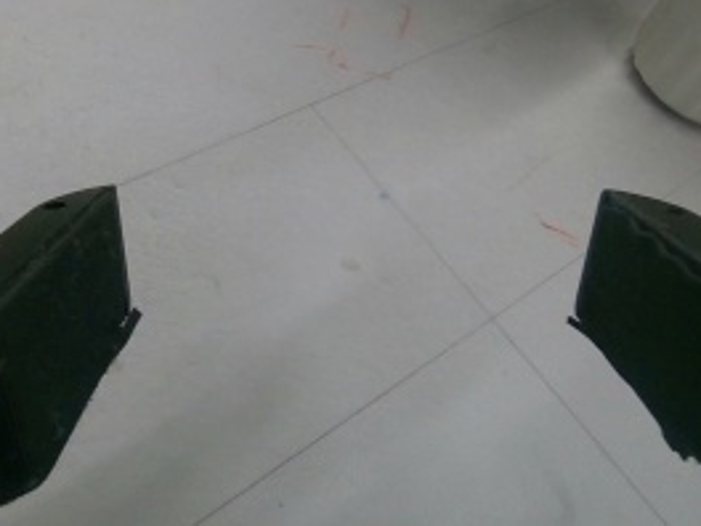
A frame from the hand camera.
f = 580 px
distant one of the surface at <319, 261>, the surface at <418, 83>: the surface at <418, 83>
the surface at <102, 46> depth from viewpoint: 0.189 meters
lens-to-surface at <683, 272> distance: 0.079 meters
far object the surface at <123, 386> vs the surface at <468, 203>: the surface at <468, 203>
